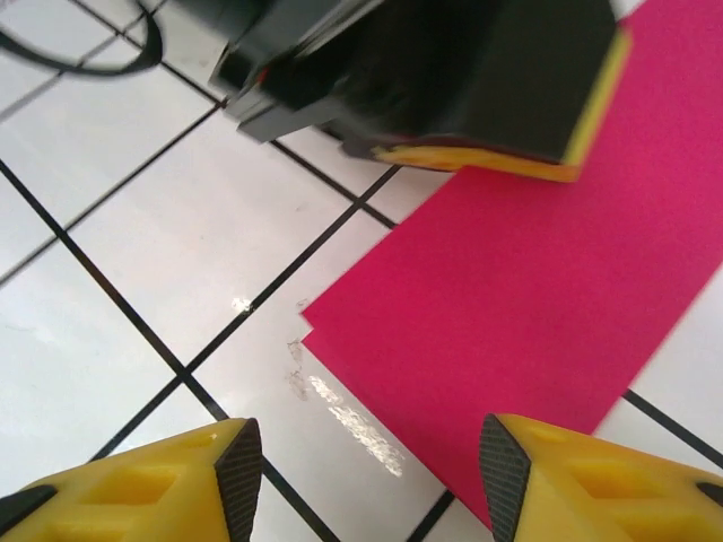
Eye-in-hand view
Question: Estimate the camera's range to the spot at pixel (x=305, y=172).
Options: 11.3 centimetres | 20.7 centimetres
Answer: 20.7 centimetres

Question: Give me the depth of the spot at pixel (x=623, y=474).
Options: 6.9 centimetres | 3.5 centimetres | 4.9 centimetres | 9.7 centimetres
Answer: 6.9 centimetres

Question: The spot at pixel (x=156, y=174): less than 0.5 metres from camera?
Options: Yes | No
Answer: Yes

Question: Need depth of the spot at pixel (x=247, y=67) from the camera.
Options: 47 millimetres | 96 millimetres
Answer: 96 millimetres

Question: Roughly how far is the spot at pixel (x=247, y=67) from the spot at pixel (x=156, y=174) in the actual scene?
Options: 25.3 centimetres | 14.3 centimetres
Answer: 14.3 centimetres

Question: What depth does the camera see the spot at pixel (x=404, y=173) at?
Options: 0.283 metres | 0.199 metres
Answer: 0.199 metres

